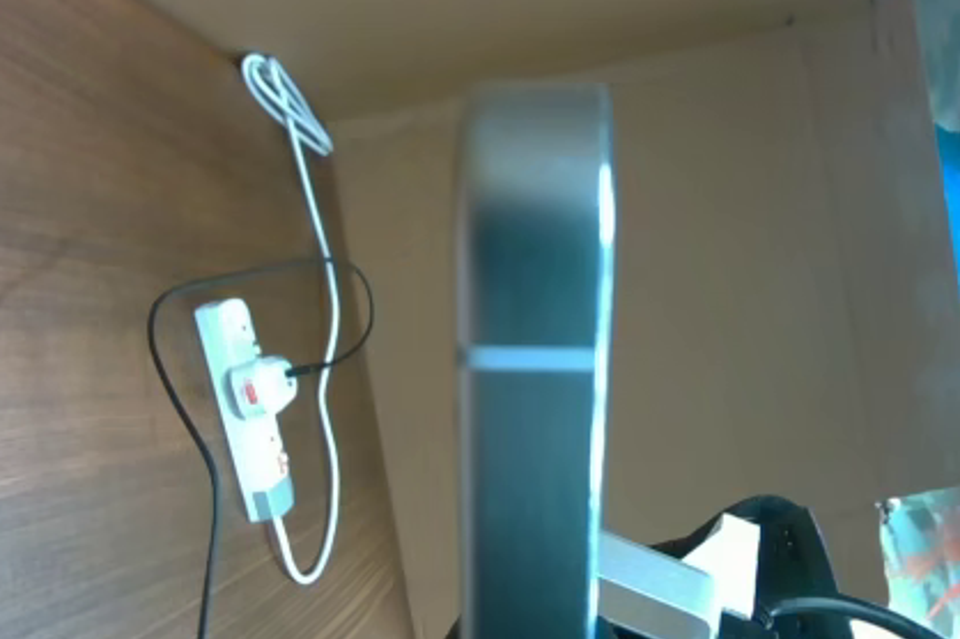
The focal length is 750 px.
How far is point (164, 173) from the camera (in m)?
0.63
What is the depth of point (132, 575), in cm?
52.0
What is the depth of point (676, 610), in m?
0.16
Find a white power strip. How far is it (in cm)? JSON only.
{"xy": [226, 325], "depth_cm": 65.1}
